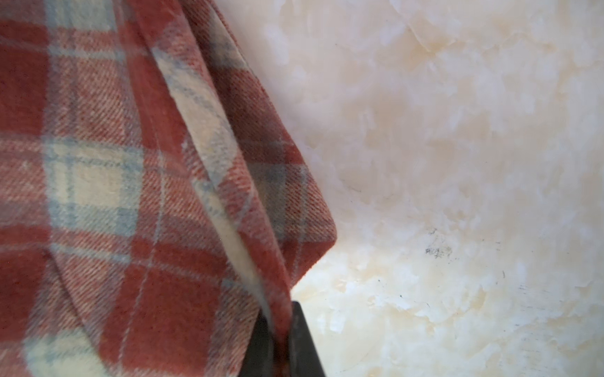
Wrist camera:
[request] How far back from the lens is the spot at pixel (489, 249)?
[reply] Approx. 8.9in.
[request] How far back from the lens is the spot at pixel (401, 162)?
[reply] Approx. 7.5in.
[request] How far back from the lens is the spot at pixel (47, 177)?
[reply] Approx. 3.8in.
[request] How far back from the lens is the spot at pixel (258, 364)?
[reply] Approx. 2.5in.
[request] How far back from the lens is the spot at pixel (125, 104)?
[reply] Approx. 4.0in.
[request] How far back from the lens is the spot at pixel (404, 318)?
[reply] Approx. 8.0in.
